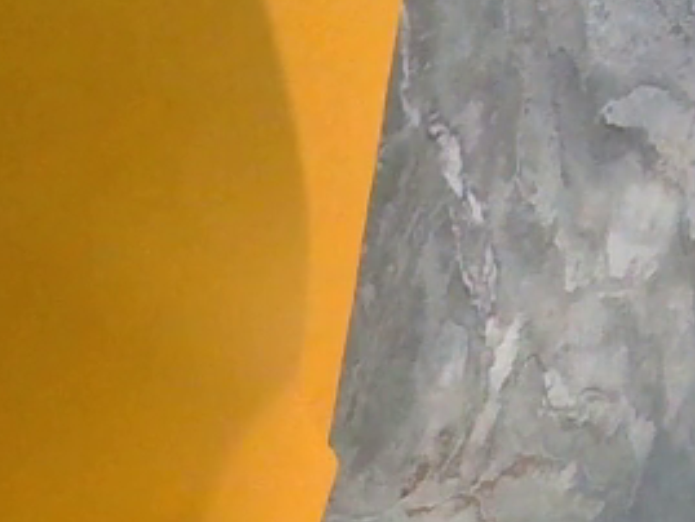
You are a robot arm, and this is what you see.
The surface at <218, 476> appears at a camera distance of 3 inches.
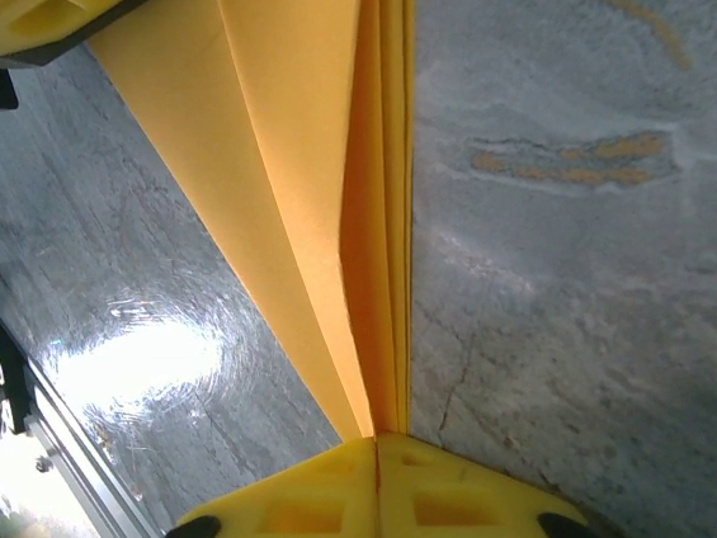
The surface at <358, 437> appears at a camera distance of 4 inches.
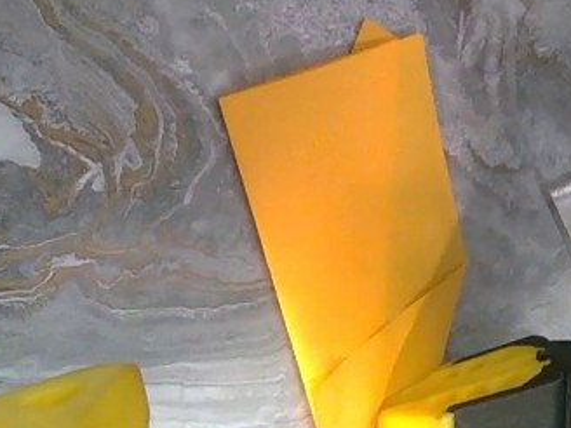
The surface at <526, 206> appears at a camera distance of 12 inches.
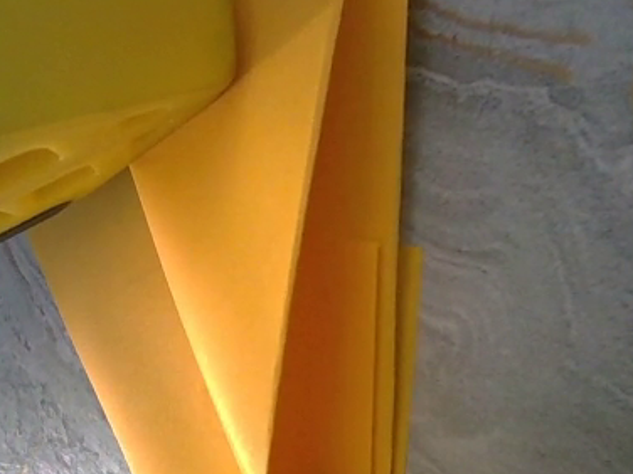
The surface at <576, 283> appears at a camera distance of 3 inches.
